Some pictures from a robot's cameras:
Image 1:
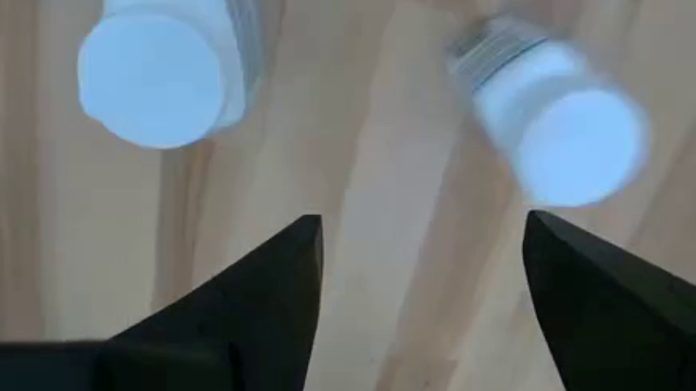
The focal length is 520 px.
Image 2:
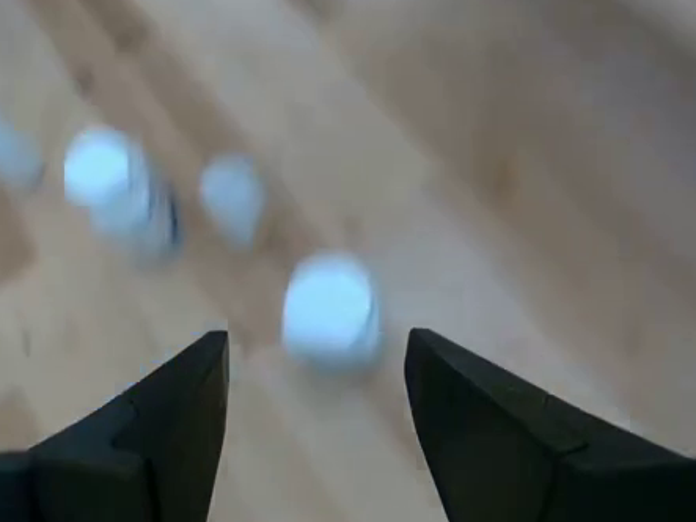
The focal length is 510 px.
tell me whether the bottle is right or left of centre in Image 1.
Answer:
right
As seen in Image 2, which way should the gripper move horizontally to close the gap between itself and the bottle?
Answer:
left
